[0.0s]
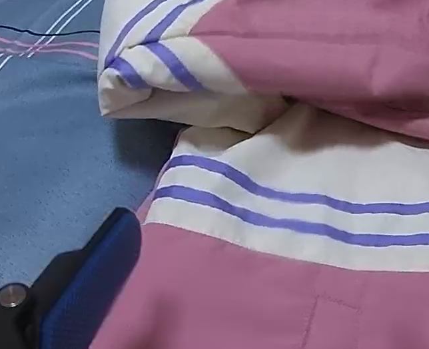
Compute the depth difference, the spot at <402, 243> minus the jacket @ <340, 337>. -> Around 3.2 cm
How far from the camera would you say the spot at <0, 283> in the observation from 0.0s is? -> Around 19.0 cm
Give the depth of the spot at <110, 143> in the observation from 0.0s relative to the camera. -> Around 25.5 cm
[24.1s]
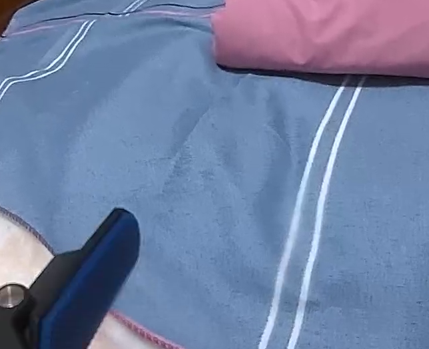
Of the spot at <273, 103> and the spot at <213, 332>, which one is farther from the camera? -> The spot at <273, 103>
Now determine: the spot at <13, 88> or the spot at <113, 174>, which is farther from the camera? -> The spot at <13, 88>
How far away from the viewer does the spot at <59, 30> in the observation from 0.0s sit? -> Around 36.4 cm
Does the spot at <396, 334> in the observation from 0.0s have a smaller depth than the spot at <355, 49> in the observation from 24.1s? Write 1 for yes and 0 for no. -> 1
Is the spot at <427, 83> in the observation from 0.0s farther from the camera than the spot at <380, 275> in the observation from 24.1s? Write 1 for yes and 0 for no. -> 1
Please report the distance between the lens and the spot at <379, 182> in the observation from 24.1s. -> Around 22.1 cm
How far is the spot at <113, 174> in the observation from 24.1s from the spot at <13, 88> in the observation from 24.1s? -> Around 18.3 cm
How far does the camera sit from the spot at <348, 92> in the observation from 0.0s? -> Around 22.4 cm
